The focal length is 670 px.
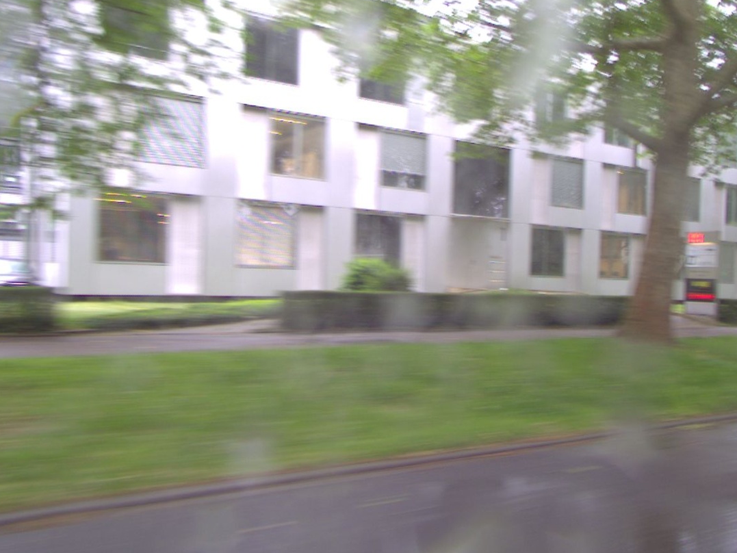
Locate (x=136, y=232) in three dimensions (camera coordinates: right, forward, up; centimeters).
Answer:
(-804, 2322, 147)

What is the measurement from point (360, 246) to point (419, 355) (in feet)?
45.4

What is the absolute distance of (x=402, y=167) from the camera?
103ft

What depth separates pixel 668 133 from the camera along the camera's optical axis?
45.1 ft

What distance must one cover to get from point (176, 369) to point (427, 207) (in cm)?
2242

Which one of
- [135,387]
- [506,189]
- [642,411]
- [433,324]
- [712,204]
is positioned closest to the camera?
[135,387]

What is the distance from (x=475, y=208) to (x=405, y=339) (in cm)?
2018

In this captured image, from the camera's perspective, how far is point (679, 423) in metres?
7.31

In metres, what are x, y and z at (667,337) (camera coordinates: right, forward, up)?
(6.10, 13.84, -1.18)

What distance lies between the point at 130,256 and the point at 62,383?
1664cm

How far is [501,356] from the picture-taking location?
10497 mm

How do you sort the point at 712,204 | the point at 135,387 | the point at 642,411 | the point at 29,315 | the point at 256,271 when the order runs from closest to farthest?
the point at 135,387
the point at 642,411
the point at 29,315
the point at 256,271
the point at 712,204

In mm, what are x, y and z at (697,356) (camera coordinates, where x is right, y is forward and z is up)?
(5615, 11567, -1310)

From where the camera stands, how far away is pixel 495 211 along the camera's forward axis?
31.9 m

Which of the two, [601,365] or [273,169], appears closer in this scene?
[601,365]

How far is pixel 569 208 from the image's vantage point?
3447 centimetres

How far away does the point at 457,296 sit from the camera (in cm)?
1789

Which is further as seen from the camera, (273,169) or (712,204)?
(712,204)

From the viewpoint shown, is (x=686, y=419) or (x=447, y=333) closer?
(x=686, y=419)

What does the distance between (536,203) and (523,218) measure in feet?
4.24

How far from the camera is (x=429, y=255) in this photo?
29.9 meters

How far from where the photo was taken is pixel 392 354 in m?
10.0

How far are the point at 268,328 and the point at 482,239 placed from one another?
19844mm
